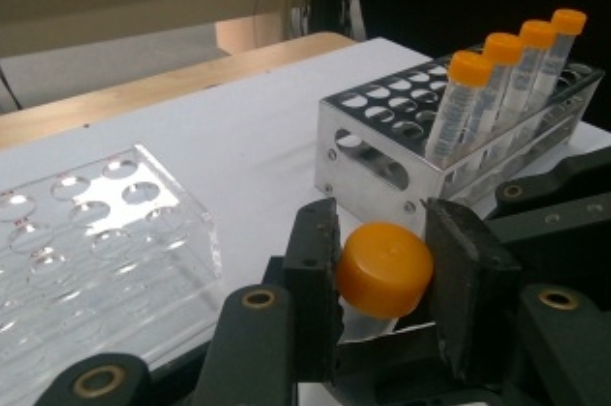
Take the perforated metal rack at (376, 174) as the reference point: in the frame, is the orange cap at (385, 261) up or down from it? down
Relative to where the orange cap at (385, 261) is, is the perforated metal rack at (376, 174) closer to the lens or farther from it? farther
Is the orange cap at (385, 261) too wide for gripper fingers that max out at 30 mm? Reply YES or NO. NO
